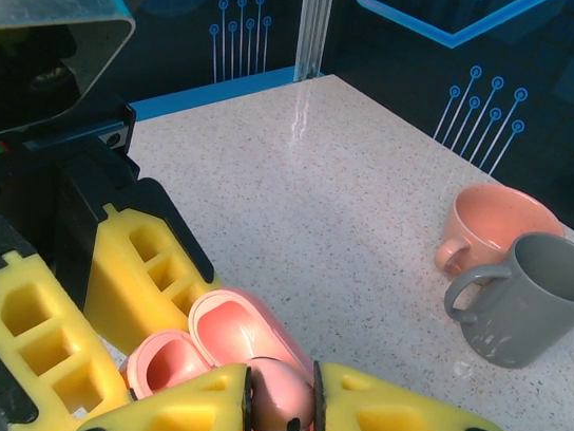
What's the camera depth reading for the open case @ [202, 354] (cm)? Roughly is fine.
11 centimetres
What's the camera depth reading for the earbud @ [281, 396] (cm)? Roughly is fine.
8 centimetres
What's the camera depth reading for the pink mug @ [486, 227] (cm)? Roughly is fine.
50 centimetres
